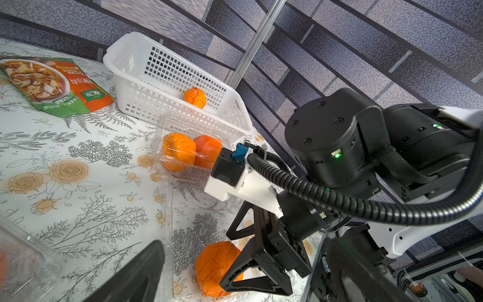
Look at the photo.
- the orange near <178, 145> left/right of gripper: left
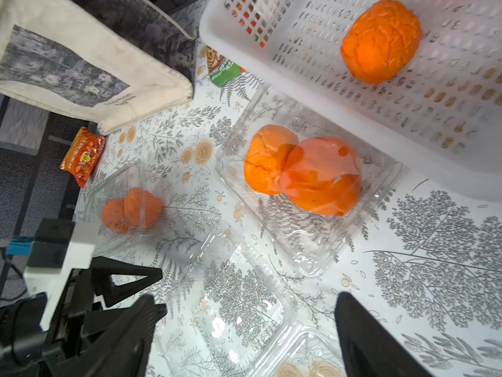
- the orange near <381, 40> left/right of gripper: right
